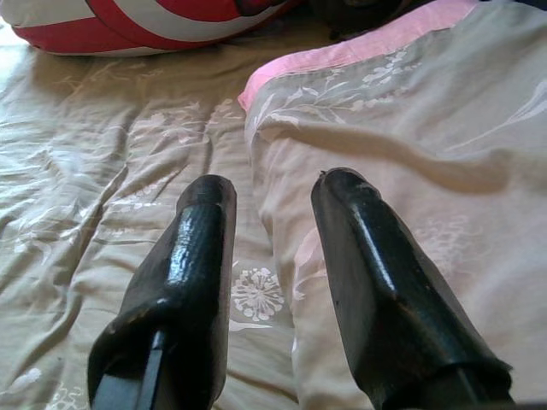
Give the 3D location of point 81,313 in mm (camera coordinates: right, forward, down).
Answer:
(-223, 403, 133)

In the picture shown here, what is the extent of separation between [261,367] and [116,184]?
0.352 m

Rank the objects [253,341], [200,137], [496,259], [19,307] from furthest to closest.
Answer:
1. [200,137]
2. [19,307]
3. [253,341]
4. [496,259]

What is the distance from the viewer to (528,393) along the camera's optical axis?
0.191 m

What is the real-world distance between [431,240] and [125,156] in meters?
0.479

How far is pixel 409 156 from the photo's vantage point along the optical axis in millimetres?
317

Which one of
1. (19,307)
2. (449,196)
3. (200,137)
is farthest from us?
(200,137)

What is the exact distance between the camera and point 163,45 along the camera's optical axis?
668 mm

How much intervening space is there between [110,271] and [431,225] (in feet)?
1.221

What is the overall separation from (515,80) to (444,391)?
357 mm

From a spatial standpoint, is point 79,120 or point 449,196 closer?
point 449,196

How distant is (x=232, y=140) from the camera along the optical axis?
55.2 cm

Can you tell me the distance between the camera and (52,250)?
45.7cm

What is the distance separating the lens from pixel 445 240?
10.44 inches

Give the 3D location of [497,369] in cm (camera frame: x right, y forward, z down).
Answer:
(4.1, 6.0, 3.0)

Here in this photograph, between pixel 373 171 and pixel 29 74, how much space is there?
0.791 m

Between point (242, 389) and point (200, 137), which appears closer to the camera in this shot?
point (242, 389)

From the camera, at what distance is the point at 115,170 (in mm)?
542

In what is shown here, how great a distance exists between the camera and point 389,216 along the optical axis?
0.071 m

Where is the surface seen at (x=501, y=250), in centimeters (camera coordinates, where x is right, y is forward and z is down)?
(16.4, 24.0, 3.5)

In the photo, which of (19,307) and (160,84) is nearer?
(19,307)

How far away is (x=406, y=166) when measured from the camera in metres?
0.316

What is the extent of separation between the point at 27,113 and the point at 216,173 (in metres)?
0.435
